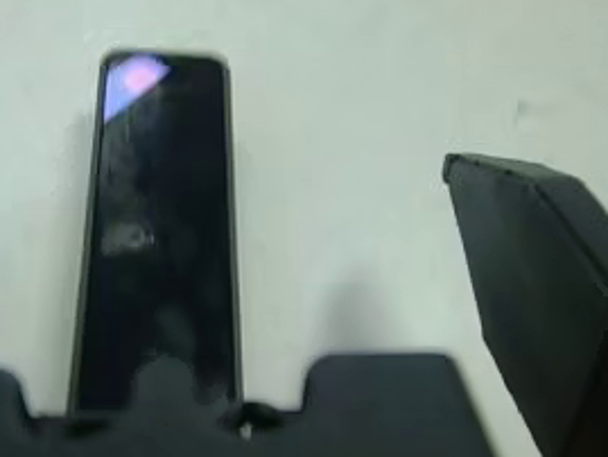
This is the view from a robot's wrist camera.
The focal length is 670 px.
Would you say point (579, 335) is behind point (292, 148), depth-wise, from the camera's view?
nope

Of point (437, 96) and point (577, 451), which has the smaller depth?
point (577, 451)

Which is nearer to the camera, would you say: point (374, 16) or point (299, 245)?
point (299, 245)

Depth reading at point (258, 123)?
6.2 inches

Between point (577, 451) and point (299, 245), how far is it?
2.7 inches

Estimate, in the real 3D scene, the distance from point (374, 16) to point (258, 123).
2.0 inches

